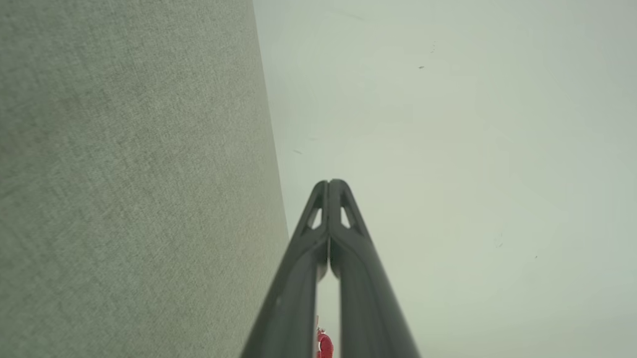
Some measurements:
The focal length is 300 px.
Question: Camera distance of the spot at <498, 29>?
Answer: 0.410 m

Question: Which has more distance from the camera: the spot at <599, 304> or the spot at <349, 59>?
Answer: the spot at <599, 304>

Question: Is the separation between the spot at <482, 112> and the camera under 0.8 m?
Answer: yes

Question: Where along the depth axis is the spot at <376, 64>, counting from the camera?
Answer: 0.446 m

